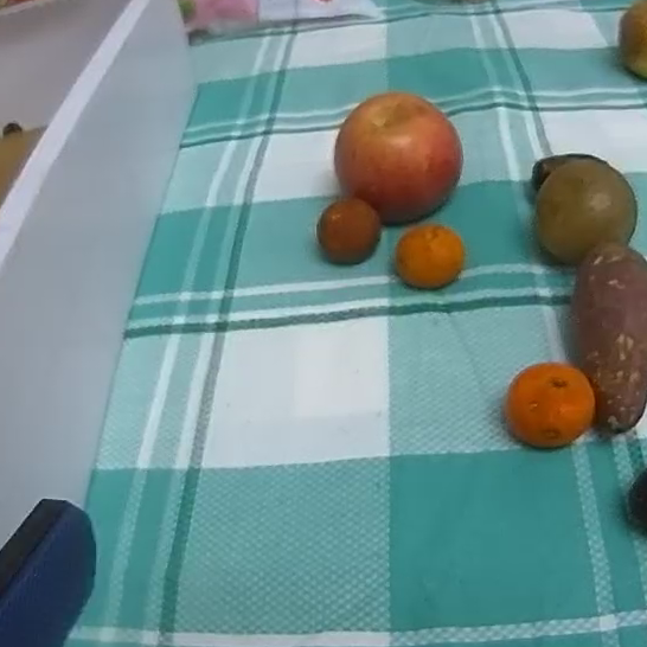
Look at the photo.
Q1. If the greenish-brown round fruit near (584,203) were pushed a little toward the left edge of the frame, would it get farther from the centre?
A1. no

Q2. Someone facing the camera is told to glance toward the brighter small orange near (552,401). With 12 o'clock straight ahead, should they glance nearer 3 o'clock or 9 o'clock?
A2. 9 o'clock

Q3. Suppose the camera were aimed squarely at the red apple near (401,154). Which way, left or right, should it pan to center the brighter small orange near (552,401)?
A3. right

Q4. From the camera's view, to catch the red apple near (401,154) before it topples sideways into the greenish-brown round fruit near (584,203), put the support on its left or right side?
A4. right

